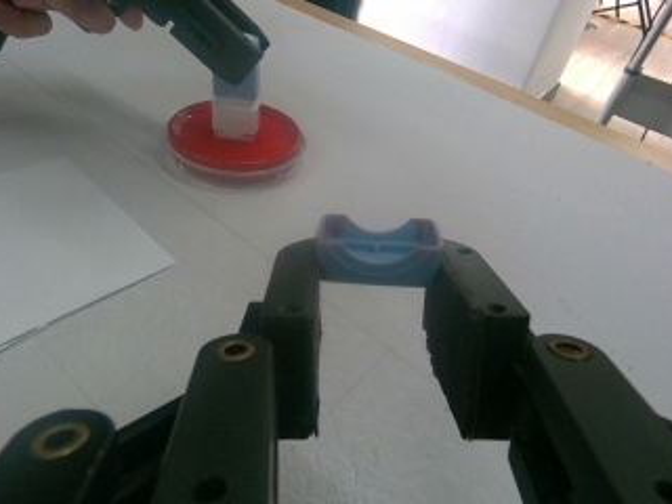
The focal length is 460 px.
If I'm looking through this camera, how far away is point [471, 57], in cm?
164.8 cm
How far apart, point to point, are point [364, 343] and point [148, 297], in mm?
89 mm
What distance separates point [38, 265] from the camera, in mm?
186 mm
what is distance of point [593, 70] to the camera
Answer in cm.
269.3 cm
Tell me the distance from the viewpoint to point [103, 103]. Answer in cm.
28.7 cm
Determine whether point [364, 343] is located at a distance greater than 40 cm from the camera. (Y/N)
N
